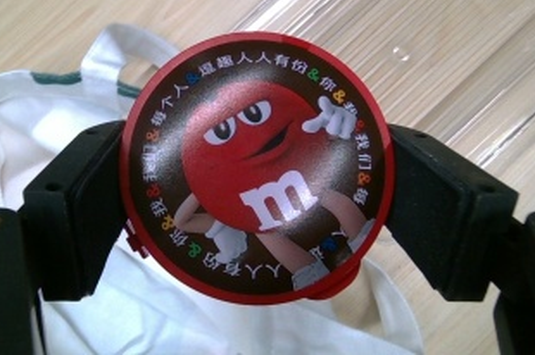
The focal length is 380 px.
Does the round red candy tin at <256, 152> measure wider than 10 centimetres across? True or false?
false

